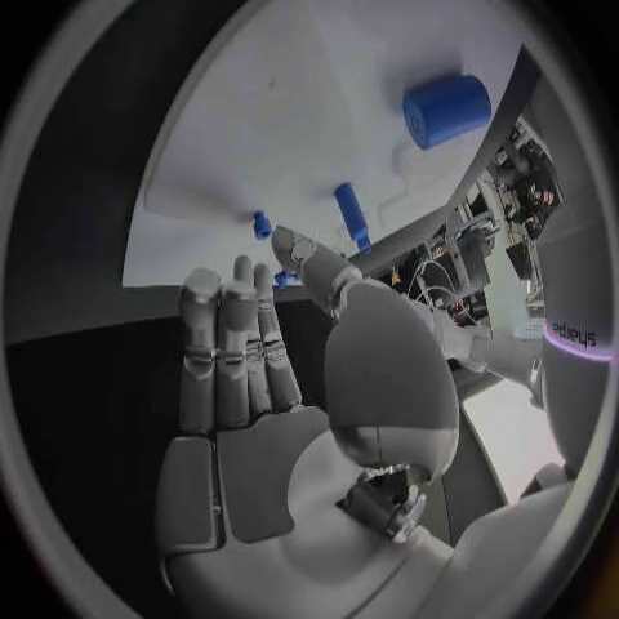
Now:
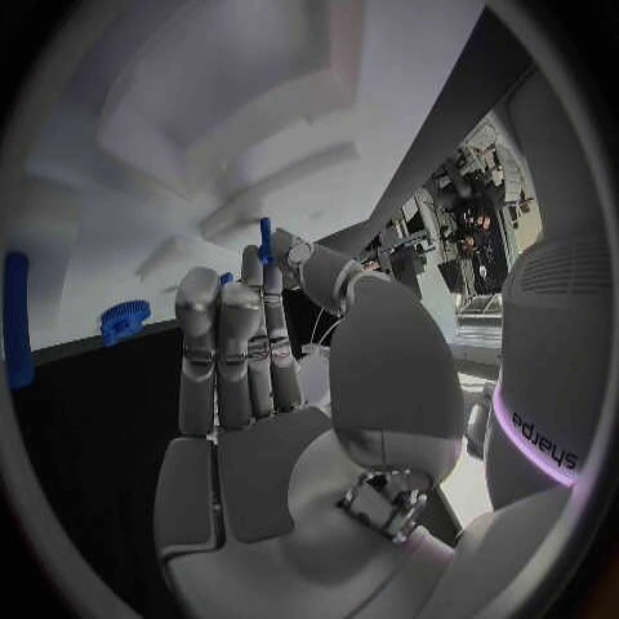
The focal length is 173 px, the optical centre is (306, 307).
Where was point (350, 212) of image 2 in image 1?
[436, 201]
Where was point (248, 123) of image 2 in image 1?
[419, 169]
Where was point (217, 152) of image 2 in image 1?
[407, 177]
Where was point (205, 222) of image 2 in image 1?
[382, 204]
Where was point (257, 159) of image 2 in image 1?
[415, 179]
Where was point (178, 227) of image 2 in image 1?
[373, 204]
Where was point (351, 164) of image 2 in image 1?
[443, 178]
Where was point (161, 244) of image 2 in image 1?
[361, 212]
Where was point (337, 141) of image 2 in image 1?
[440, 171]
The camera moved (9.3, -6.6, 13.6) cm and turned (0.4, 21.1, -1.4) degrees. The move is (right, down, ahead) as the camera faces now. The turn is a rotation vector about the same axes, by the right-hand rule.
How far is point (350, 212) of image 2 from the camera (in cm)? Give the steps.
Same point in image 1: (436, 201)
Lens distortion: too large to triangulate
Estimated depth: about 18.8 cm
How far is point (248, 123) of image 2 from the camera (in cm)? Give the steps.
Same point in image 1: (419, 169)
Lens distortion: too large to triangulate
Estimated depth: about 5.1 cm
